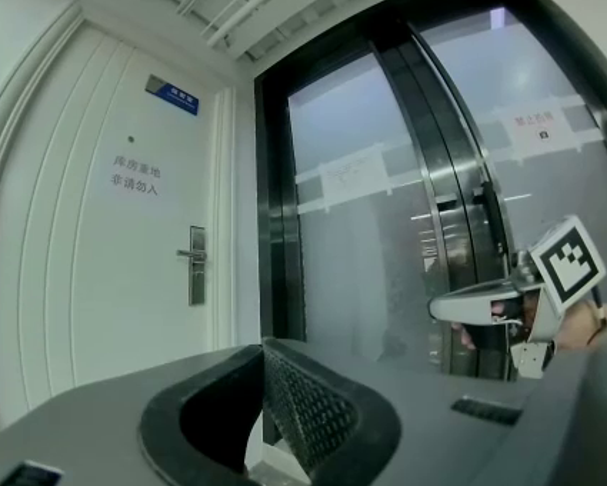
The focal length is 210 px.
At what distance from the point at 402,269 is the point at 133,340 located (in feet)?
3.475

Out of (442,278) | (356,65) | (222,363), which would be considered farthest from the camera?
(356,65)

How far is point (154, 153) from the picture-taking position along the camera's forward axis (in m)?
0.710

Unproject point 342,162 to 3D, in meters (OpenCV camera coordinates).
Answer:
(0.209, -0.416, 1.094)

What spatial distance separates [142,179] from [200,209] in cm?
28.9

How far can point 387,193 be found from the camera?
0.958 metres

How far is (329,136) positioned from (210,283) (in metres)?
0.994

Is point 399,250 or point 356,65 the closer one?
point 399,250

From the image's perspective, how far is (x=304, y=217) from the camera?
3.865 feet

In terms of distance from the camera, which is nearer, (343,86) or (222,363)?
(222,363)

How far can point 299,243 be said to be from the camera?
1166 mm

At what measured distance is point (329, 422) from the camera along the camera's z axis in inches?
2.60

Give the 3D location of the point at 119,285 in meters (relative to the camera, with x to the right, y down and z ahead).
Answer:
(-0.602, 0.148, 0.546)

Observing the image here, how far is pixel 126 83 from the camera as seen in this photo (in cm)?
58.9

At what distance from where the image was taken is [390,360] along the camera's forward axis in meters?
0.854

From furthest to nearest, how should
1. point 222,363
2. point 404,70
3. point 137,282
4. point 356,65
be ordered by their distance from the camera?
point 356,65 → point 404,70 → point 137,282 → point 222,363

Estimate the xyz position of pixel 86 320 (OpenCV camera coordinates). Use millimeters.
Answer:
(-649, 252, 434)

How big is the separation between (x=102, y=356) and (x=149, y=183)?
653mm

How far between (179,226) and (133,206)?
8.00 inches

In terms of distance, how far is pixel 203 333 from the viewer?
803mm

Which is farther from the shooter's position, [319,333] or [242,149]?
[242,149]

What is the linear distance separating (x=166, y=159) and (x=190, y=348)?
804 mm

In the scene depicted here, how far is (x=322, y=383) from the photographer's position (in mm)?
71
